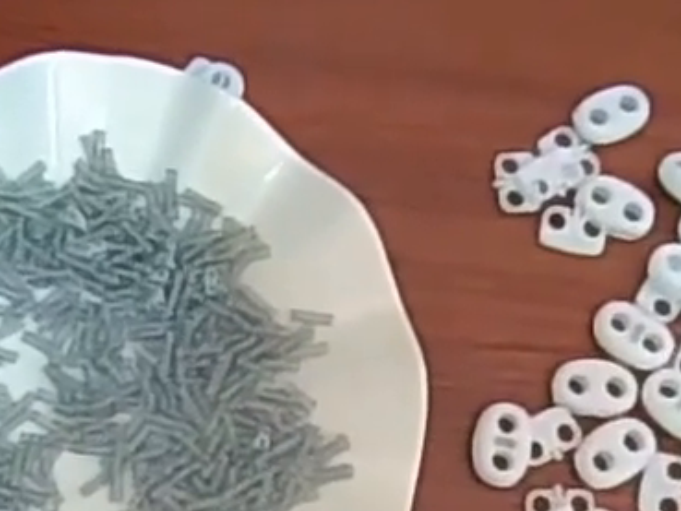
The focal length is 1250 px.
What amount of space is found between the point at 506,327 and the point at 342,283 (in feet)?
0.17

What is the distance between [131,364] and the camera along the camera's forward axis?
0.33 metres

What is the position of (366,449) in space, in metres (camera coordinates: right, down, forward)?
(0.006, 0.050, 0.319)

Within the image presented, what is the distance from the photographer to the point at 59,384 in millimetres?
329

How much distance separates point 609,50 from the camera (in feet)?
1.26

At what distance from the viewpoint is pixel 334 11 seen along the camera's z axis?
0.39 metres

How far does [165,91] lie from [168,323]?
0.07 m

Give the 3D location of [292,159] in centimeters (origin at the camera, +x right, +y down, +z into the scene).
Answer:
(-1.4, -2.6, 34.2)

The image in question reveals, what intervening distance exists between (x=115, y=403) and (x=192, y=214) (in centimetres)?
5.6

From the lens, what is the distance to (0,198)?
1.112 ft

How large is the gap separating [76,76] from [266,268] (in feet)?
0.25

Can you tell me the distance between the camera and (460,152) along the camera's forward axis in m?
0.37

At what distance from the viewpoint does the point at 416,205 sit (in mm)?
365

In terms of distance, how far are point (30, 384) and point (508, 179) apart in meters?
0.15

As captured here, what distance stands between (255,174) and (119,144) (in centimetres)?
3.9

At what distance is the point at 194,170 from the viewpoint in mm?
343

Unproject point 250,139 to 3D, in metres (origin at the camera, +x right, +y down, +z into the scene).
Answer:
(-0.025, -0.032, 0.343)

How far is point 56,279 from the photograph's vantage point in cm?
33.6
